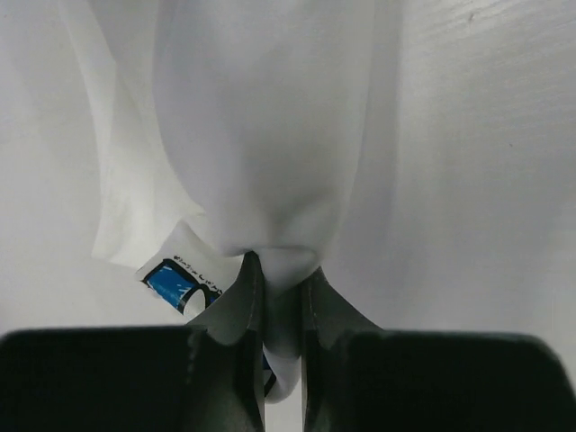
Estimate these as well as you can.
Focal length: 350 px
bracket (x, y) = bracket not found
